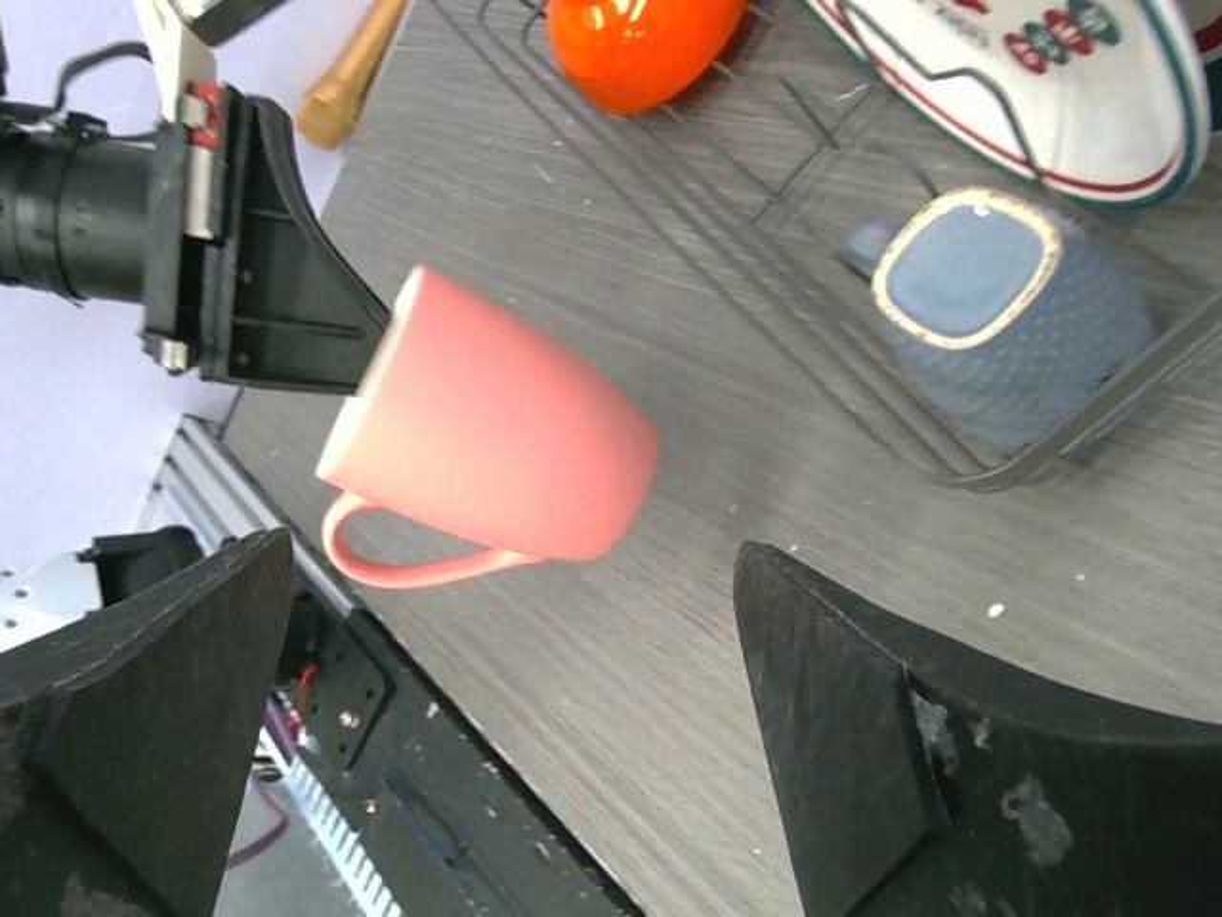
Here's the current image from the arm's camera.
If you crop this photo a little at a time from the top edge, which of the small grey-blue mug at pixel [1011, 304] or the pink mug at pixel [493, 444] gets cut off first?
the small grey-blue mug
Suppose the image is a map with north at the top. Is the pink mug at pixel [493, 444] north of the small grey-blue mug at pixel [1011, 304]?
no
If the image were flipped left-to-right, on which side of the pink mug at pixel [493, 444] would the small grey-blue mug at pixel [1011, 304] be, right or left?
left
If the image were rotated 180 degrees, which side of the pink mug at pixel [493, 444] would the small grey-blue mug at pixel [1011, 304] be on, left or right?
left
